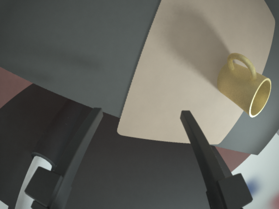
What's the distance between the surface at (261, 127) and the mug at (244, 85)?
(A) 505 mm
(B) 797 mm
(A) 505 mm
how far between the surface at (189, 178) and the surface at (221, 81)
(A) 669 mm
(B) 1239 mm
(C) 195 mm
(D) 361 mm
(A) 669 mm
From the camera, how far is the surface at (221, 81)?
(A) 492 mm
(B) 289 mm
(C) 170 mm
(C) 170 mm
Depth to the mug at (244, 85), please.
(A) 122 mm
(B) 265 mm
(A) 122 mm
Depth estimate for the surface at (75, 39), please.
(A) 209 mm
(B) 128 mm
(B) 128 mm
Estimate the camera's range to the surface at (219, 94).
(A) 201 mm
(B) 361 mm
(A) 201 mm
